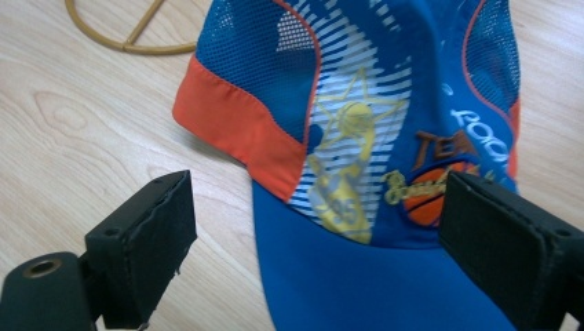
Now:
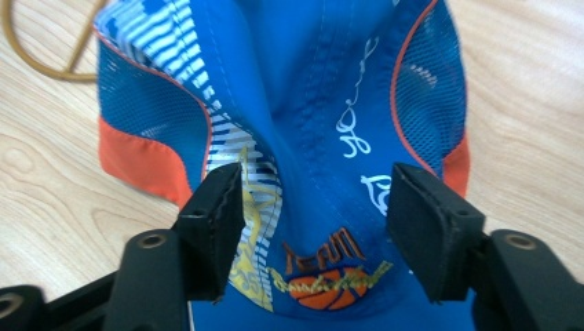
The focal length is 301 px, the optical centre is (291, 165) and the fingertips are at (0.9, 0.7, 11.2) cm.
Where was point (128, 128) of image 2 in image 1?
[220, 71]
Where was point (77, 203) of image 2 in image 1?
[131, 160]
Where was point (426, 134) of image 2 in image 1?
[491, 89]
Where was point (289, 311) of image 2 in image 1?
[391, 235]
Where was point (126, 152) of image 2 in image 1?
[208, 98]
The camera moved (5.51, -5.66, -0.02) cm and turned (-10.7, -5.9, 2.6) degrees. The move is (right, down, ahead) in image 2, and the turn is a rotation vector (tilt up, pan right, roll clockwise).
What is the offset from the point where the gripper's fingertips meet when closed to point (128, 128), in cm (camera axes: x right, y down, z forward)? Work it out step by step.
Match in image 1: (220, 71)
Lens distortion: small
Corrected for the turn = (220, 71) rotated by (10.7, 5.9, -2.6) degrees = (242, 10)
Disparity in y = 10 − 128 = -118 px
Pixels from centre = 10 − 165 = -155 px
Depth = (focal length × move down − pixels from centre × move ahead) / disparity = (301 × (-5.66) − (-155) × (-0.02)) / (-118) = (-1703.66 − 3.1) / (-118) = -1706.76 / (-118) = 14.5 cm
Right of the camera = (x − centre x) × depth / focal length = (128 − 291) × 14.5 / 301 = -7.9 cm
Down from the camera = (y − centre y) × depth / focal length = (128 − 165) × 14.5 / 301 = -1.8 cm
From the fingertips = (right, down, depth) − fingertips = (-7.9, -1.8, 14.5) − (0.9, 0.7, 11.2) = (-8.8, -2.5, 3.3) cm
Would the fingertips close on that exact spot? no
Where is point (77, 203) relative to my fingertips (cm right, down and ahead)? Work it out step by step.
Match in image 1: (131, 160)
Lens distortion: small
Corrected for the turn = (131, 160) rotated by (10.7, 5.9, -2.6) degrees = (165, 111)
Disparity in y = 111 − 203 = -92 px
Pixels from centre = 111 − 165 = -54 px
Depth = (focal length × move down − pixels from centre × move ahead) / disparity = (301 × (-5.66) − (-54) × (-0.02)) / (-92) = (-1703.66 − 1.08) / (-92) = -1704.74 / (-92) = 18.5 cm
Right of the camera ≈ -13.3 cm
Down from the camera ≈ 2.4 cm
From the fingertips = (right, down, depth) − fingertips = (-13.3, 2.4, 18.5) − (0.9, 0.7, 11.2) = (-14.2, 1.7, 7.3) cm
Would the fingertips close on that exact spot? no
